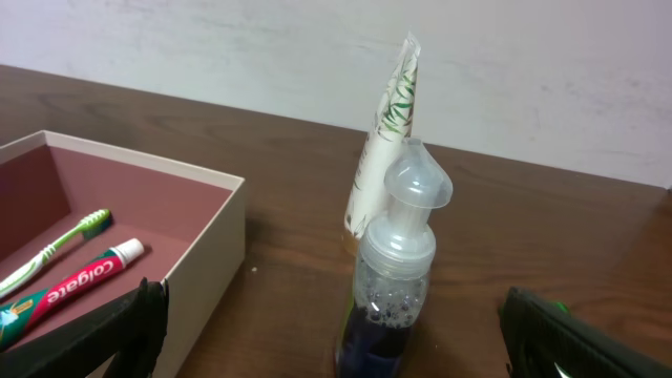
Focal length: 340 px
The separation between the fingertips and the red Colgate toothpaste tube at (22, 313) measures 25.6 cm.
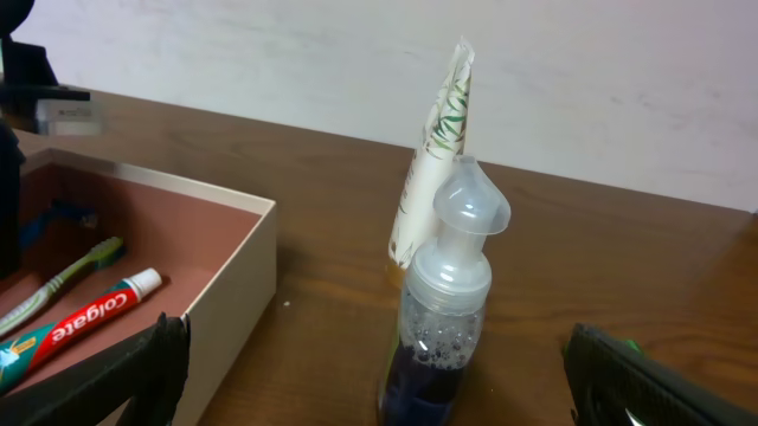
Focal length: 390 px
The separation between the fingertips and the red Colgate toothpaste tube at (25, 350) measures 25.6 cm.
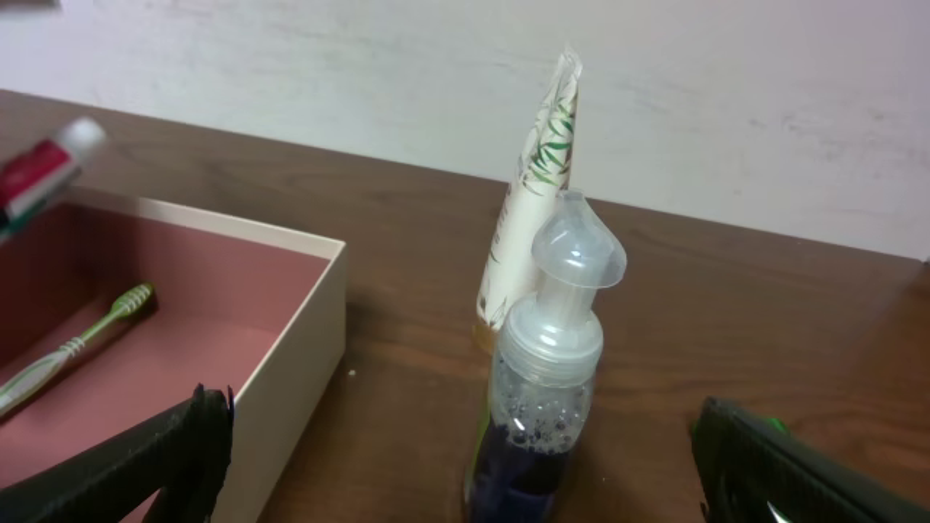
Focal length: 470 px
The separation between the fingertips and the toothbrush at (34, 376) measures 28.7 cm.
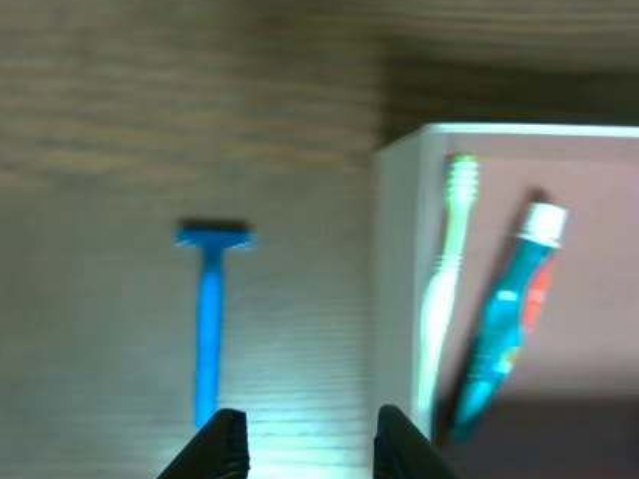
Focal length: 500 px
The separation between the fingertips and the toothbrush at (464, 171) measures 21.5 cm.
